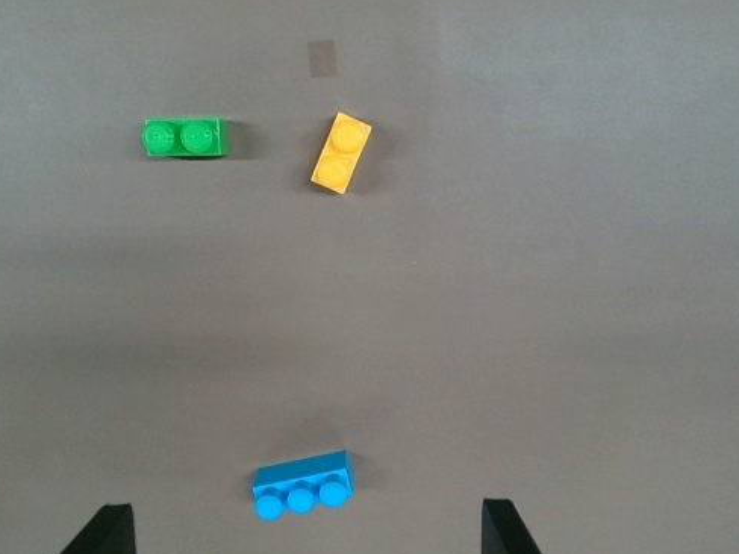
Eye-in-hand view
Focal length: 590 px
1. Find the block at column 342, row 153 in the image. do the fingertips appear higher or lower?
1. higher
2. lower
2
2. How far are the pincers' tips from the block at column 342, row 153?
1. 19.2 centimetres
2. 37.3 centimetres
2
